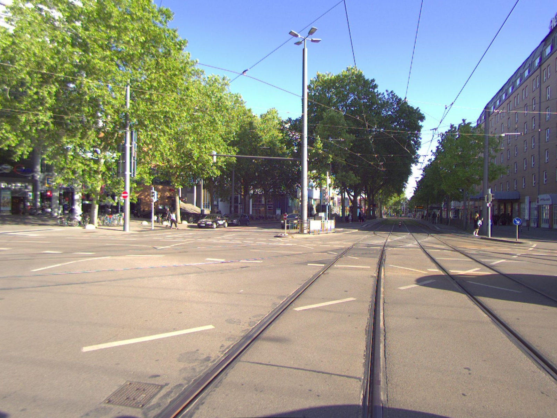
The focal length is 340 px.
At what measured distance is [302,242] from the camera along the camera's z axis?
18.6m

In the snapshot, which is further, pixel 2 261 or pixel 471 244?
pixel 471 244

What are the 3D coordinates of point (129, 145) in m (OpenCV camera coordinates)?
(-11.82, -4.88, 27.01)

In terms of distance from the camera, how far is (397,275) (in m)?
8.57

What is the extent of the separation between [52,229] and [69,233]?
540cm

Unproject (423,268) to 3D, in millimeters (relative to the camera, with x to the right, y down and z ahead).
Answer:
(4120, 1628, 9841)

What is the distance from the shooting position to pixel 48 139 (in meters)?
28.2

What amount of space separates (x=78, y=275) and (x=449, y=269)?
31.9 feet

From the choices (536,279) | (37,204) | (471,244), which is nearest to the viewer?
(536,279)

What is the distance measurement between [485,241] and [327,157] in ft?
56.0

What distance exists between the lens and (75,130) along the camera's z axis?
30.0 meters

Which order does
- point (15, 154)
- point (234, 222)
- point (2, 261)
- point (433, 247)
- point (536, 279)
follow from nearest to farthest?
point (536, 279), point (2, 261), point (433, 247), point (15, 154), point (234, 222)

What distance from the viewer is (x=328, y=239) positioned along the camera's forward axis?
20916 millimetres

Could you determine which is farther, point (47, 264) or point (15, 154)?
point (15, 154)

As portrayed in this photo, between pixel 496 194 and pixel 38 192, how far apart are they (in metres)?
73.1

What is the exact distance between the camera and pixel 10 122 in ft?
91.0

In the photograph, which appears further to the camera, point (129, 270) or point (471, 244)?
point (471, 244)

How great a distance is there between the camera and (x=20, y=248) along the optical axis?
44.4 ft

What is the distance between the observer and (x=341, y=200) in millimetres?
47318

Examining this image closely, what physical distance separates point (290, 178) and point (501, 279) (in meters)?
55.9

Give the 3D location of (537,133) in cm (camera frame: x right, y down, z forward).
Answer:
(3709, -1037, 5003)

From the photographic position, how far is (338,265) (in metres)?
10.1

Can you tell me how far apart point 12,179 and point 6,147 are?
82.6ft
